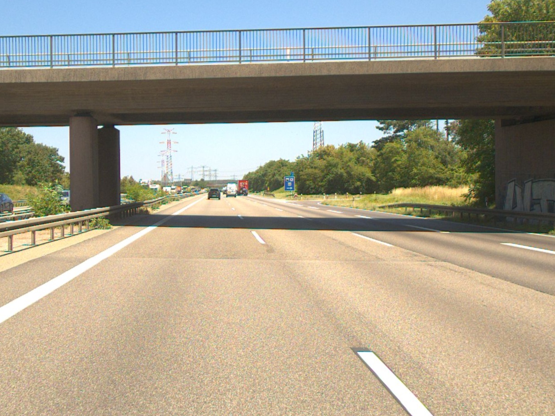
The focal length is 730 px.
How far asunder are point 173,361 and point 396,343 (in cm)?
233

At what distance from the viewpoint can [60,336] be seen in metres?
7.62

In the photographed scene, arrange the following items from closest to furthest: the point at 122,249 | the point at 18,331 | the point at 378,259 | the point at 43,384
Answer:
the point at 43,384
the point at 18,331
the point at 378,259
the point at 122,249

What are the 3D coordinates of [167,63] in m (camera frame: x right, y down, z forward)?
(-4.33, -5.43, 28.47)

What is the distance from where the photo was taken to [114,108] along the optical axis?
3035 centimetres

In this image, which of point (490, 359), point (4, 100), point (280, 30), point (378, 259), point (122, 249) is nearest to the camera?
point (490, 359)

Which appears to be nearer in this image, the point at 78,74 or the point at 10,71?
the point at 78,74

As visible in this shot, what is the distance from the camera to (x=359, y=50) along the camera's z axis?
2804cm

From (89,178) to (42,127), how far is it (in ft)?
36.2

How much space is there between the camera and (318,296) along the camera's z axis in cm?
1076

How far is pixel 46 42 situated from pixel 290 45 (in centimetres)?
966

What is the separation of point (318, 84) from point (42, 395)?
25.4 m

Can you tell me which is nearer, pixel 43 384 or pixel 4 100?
pixel 43 384

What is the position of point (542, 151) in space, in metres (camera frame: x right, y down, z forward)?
(12.47, -2.53, 34.85)

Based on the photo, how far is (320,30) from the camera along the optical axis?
28.2 m

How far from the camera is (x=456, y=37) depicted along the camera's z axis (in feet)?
91.7

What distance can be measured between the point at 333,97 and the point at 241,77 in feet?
13.6

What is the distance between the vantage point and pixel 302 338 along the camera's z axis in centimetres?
764

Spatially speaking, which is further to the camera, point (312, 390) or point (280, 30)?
point (280, 30)

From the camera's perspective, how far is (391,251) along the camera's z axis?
19532 millimetres

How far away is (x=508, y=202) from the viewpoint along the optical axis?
39.0 meters

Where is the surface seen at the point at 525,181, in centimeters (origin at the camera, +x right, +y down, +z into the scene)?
(1232, -127, 3684)

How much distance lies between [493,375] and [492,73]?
76.9ft
